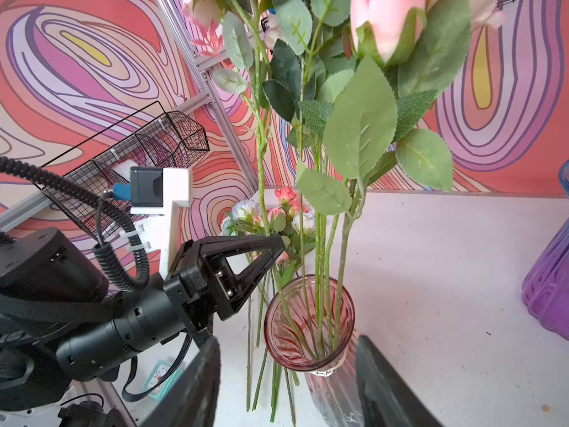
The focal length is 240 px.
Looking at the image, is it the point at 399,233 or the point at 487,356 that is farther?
the point at 399,233

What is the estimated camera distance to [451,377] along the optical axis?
339 mm

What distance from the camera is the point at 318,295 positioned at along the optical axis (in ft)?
0.81

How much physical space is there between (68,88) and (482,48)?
885mm

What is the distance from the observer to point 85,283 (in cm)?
19.1

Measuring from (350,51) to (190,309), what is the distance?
0.22 m

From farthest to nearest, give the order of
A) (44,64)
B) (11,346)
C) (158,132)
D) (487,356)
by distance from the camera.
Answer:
(158,132) → (44,64) → (487,356) → (11,346)

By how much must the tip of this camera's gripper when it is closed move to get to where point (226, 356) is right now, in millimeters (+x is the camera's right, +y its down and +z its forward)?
(-118, 227, 400)

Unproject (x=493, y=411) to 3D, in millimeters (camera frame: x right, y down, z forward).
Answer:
(261, 232, 301)

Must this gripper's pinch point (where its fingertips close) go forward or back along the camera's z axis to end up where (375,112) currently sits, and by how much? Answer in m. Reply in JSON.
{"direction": "forward", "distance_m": 0.050}

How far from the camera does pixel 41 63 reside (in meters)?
0.53

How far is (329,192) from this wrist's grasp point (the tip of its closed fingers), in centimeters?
11.1

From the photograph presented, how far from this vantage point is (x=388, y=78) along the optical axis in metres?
0.16

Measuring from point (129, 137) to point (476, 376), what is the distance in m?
0.85

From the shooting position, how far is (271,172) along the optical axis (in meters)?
0.95

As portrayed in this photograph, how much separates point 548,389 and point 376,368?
405 millimetres

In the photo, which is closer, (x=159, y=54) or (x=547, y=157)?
(x=547, y=157)

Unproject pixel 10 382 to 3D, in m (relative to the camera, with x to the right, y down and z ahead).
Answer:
(-0.219, 0.126, 0.189)

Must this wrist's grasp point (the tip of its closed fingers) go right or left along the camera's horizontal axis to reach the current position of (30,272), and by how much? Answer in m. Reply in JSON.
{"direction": "left", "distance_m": 0.172}

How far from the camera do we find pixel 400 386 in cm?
6.7

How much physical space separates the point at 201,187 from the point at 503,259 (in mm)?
828

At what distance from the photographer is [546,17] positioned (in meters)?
0.38

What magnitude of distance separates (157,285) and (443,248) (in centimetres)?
51.5

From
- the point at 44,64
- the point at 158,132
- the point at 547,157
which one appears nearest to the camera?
the point at 547,157

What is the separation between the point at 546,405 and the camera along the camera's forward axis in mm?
289

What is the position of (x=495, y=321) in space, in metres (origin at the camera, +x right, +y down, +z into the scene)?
(0.322, 0.154, 0.367)
